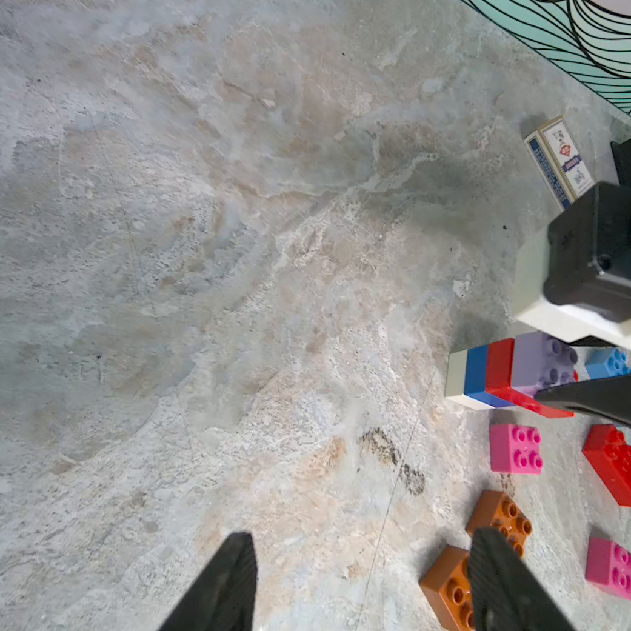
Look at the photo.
If the image gets a direction arrow showing which way the orange brick at (443, 583) must move to reach the gripper, does it point right or left?
left
Would a small rightward shift of the gripper, as seen by the wrist camera, take it toward or away from the orange brick at (443, 583)?
toward
